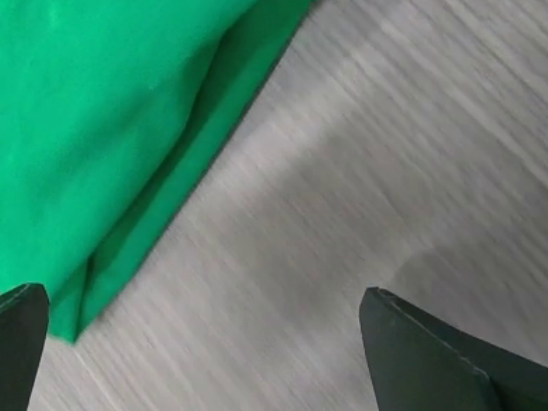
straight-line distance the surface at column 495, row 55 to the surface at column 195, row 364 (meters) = 0.14
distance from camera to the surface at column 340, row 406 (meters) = 0.18
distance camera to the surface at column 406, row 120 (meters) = 0.16
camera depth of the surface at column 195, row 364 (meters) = 0.20
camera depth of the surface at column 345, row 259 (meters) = 0.17
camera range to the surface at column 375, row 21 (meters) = 0.15
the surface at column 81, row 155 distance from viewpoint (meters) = 0.16
